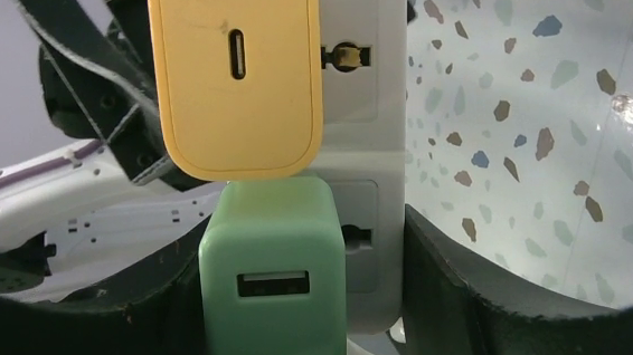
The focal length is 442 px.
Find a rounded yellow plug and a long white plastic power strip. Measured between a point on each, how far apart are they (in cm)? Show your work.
Rounded yellow plug: at (236, 50), depth: about 7.9 cm
Long white plastic power strip: at (365, 106), depth: about 10.6 cm
Gap across the image: about 2.7 cm
Depth gap = 10.6 - 7.9 = 2.7 cm
Total distance = sqrt(gap across the image^2 + depth gap^2) = sqrt(2.7^2 + 2.7^2) = 3.8 cm
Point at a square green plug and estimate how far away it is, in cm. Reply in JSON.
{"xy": [274, 296], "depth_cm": 8.2}
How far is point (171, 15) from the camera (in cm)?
7.7
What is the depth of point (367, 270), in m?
0.117
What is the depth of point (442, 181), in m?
0.363
